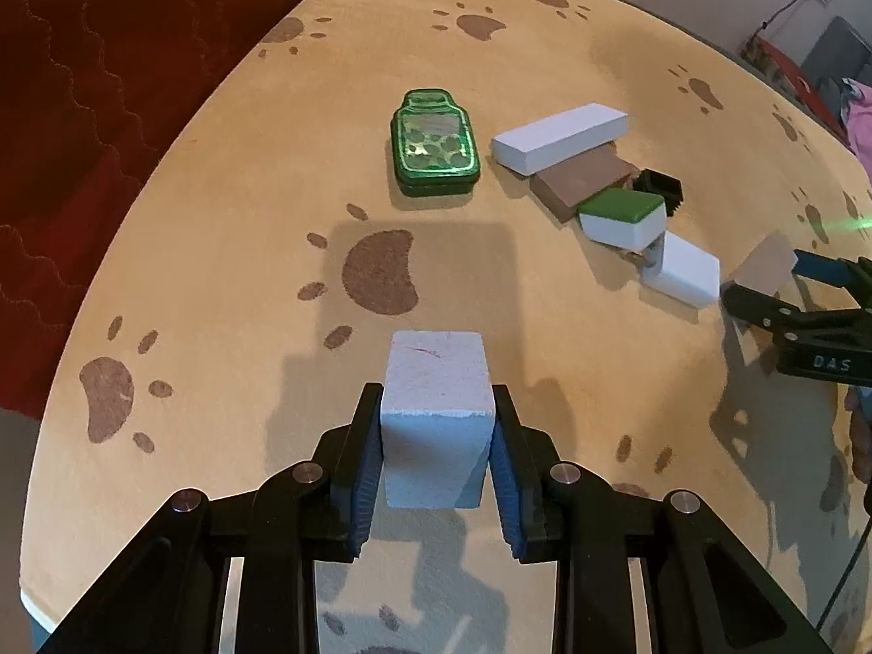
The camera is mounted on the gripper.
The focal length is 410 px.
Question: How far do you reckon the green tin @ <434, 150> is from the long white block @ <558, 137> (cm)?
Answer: Just about 6.9 cm.

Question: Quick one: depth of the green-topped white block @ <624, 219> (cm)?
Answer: I'd say 17.6 cm.

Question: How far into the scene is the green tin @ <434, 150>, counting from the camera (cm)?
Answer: It's roughly 19.6 cm from the lens.

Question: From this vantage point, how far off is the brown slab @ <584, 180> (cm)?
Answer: Around 20.6 cm.

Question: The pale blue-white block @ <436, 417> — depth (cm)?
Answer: 9.7 cm.

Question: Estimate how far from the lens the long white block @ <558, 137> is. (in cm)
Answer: Maybe 20.3 cm.

